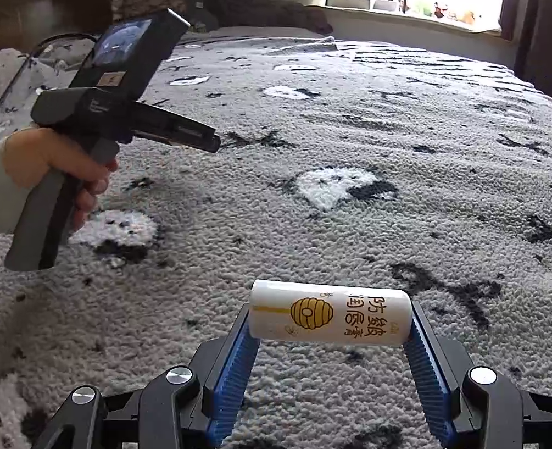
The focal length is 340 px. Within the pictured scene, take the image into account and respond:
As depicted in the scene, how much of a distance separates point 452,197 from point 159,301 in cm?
27.0

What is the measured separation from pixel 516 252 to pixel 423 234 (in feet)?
0.284

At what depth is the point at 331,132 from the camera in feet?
1.357

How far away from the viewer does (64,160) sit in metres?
0.192

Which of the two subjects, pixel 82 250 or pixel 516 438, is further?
pixel 82 250

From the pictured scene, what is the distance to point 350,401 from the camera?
0.152 m

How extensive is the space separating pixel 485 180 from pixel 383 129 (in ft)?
0.535

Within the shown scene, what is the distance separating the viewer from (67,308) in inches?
8.30

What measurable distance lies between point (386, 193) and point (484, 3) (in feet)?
6.467

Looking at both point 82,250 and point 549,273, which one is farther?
point 82,250

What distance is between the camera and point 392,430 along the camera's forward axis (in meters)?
0.136

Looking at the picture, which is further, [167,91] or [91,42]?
[91,42]

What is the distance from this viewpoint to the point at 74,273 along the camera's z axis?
0.239 m

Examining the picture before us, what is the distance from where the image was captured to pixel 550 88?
1.065 m

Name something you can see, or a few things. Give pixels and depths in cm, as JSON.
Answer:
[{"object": "white lip-balm tube", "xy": [329, 314], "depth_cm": 10.3}, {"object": "blanket", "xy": [439, 175], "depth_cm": 32.2}]

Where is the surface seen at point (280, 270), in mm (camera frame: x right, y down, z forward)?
(3, 31, 233)

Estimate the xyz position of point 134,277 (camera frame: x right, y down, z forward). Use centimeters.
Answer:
(-10.6, 3.9, 23.6)

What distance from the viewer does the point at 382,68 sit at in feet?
2.250
